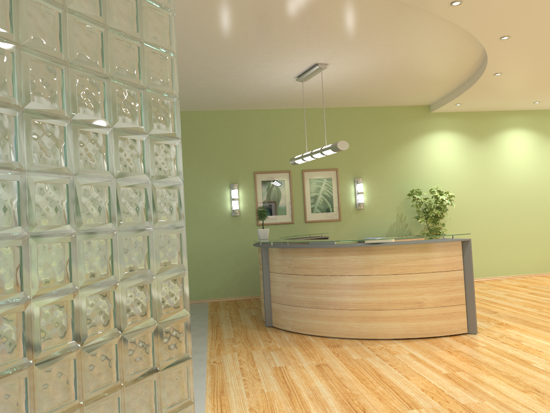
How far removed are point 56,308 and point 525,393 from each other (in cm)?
345

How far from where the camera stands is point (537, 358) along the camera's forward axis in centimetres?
439

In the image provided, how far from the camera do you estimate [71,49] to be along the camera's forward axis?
5.59 feet

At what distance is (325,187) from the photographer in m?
9.03

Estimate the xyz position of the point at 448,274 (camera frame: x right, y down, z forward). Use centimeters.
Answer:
(195, 76, 535)

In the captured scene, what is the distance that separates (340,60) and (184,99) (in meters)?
2.84

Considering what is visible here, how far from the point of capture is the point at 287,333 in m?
5.93

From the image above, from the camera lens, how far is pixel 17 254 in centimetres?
145

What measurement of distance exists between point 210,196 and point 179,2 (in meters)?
4.59

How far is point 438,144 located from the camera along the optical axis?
936cm

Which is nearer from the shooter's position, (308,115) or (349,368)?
(349,368)

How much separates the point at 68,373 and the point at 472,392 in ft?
10.3

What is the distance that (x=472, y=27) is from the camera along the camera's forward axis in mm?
5101

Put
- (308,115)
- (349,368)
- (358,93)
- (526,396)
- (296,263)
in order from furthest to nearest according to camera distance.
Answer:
(308,115), (358,93), (296,263), (349,368), (526,396)

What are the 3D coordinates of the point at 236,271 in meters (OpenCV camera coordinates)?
(-0.71, 1.20, 8.74)

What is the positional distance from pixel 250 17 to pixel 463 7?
6.86 feet

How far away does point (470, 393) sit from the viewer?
12.0 feet

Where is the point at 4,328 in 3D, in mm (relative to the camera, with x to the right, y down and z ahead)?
(-792, 356, 1395)

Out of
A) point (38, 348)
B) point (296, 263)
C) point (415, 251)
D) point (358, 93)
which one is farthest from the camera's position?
point (358, 93)

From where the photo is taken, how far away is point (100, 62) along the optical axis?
1830 mm

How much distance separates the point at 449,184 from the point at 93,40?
8611mm

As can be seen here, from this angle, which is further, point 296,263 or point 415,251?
point 296,263

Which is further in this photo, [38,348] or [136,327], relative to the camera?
[136,327]
